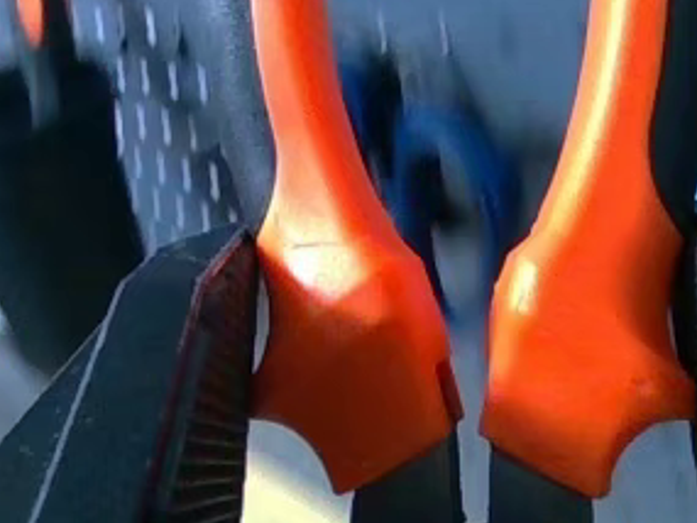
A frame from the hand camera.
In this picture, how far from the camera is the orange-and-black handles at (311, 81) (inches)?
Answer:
3.5 in.
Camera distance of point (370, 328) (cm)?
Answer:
8.7 cm.
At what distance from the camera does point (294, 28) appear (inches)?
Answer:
3.5 in.
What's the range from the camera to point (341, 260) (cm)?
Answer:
8.8 cm.
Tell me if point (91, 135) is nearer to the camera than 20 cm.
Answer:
No.
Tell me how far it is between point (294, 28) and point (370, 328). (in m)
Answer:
0.029 m.
